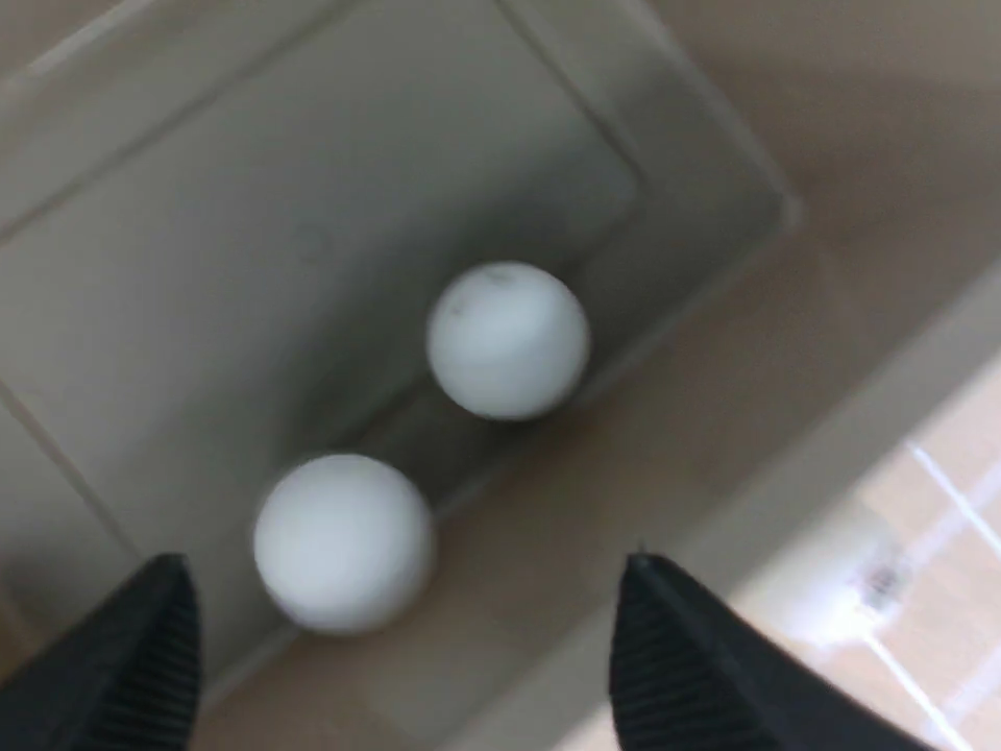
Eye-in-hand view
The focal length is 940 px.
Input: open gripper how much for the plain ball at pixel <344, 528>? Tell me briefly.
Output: The real-world width of the plain ball at pixel <344, 528> is close to 43mm.
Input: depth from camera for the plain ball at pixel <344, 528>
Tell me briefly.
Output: The z-distance from the camera to the plain ball at pixel <344, 528> is 216mm.
